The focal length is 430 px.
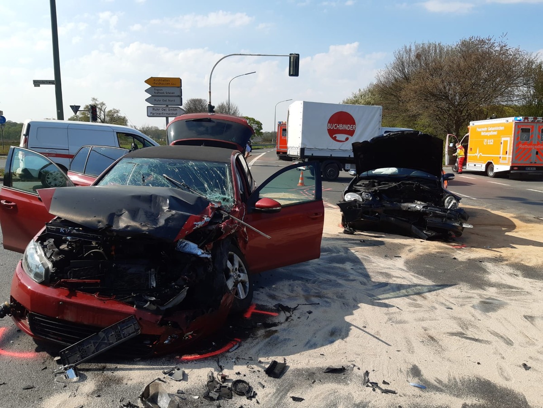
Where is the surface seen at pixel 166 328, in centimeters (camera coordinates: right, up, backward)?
(-76, -90, -309)

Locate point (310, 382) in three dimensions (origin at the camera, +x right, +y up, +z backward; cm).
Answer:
(27, -127, -303)

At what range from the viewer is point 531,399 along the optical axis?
9.46 feet

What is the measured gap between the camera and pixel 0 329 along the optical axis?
372cm

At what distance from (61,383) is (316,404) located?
1.73 metres

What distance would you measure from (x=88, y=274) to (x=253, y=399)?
1525 millimetres

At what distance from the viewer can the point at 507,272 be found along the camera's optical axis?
602 cm

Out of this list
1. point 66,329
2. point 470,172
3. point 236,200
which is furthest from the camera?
point 470,172

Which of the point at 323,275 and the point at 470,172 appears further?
the point at 470,172

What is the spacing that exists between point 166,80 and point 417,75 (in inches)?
1028

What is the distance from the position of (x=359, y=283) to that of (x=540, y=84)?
32.7 metres

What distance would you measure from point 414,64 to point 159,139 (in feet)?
101

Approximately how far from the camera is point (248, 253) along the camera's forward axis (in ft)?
15.3

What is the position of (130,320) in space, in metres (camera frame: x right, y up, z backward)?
(-0.99, -0.82, -3.00)

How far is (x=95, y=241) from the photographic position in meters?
3.20

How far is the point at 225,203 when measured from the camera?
4.39 metres

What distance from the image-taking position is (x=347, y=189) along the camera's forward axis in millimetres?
8789

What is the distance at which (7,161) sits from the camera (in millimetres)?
4945

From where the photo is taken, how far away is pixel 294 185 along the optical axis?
5.31 m

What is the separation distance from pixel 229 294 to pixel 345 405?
4.17 feet

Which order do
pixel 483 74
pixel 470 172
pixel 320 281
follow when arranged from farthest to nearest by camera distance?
pixel 483 74 → pixel 470 172 → pixel 320 281

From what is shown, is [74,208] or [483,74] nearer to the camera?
[74,208]

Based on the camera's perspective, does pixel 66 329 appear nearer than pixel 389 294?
Yes
